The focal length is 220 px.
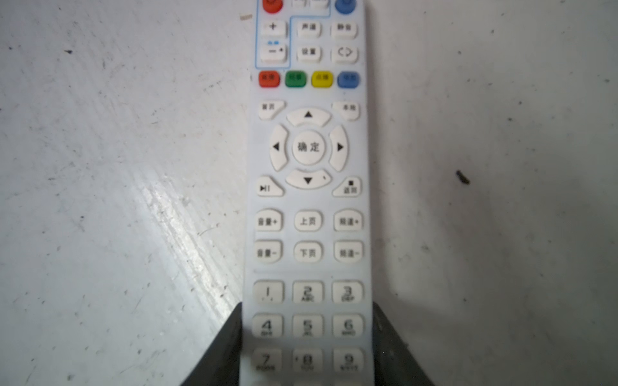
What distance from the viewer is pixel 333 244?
0.261 feet

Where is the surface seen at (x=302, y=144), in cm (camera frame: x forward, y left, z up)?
(8.3, 0.2, 1.6)

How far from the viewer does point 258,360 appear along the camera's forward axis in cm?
7.4

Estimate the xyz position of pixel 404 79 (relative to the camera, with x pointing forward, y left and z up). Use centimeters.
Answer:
(10.7, -4.8, 5.1)

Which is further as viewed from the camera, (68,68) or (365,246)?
(68,68)

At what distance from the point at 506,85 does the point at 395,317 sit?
0.12 meters

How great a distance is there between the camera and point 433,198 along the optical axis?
0.338ft

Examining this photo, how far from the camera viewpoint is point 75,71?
10.4cm

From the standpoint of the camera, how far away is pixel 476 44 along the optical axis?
10.9 centimetres

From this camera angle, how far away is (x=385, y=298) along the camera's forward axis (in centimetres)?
10.0

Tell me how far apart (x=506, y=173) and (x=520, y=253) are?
0.118 feet

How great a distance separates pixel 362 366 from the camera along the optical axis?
0.246 feet

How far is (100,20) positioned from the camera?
0.11 meters

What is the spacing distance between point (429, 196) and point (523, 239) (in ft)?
0.16

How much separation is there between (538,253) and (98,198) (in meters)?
0.21

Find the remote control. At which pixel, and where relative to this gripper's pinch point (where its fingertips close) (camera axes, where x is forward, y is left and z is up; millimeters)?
[307, 200], offset (-13, -1, 47)
